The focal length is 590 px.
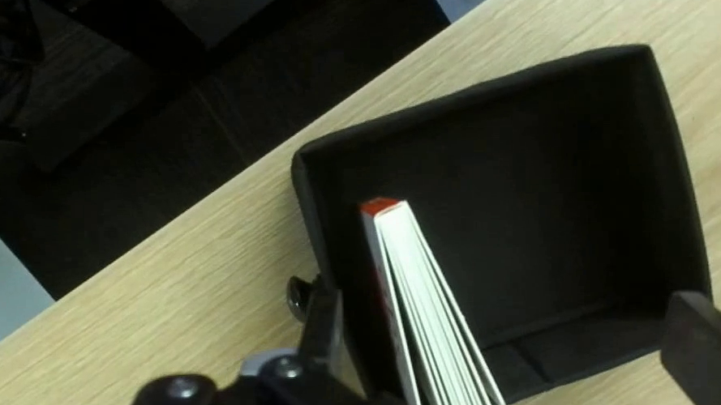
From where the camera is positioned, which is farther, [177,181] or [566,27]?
[177,181]

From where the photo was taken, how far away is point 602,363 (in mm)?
265

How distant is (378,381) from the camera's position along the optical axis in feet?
0.899

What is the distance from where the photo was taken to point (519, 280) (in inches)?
12.70

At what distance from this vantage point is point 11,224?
1107 mm

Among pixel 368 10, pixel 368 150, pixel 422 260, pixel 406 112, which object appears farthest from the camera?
pixel 368 10

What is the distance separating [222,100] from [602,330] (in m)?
0.929

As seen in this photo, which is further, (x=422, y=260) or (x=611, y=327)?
(x=611, y=327)

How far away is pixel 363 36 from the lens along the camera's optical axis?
1103 mm

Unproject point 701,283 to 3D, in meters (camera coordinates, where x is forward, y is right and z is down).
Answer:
(0.268, 0.160, 0.038)

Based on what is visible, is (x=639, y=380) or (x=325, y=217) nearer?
(x=325, y=217)

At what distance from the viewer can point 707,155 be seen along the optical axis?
32.7 centimetres

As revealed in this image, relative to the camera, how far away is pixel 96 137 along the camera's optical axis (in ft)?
3.607

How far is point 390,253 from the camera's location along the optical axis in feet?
0.710

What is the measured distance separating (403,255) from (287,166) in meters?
0.123

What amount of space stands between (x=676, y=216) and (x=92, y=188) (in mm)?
1049

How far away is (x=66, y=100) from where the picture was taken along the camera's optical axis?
1074 mm

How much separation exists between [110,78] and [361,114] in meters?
0.883

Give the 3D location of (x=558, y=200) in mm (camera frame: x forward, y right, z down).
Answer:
(321, 109, -1)

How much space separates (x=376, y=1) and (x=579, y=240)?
87.2 cm

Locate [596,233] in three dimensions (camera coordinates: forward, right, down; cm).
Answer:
(32.2, 13.1, 1.7)

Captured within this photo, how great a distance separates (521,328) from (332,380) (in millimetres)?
233

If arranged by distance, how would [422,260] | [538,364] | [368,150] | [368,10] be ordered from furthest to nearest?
[368,10]
[368,150]
[538,364]
[422,260]
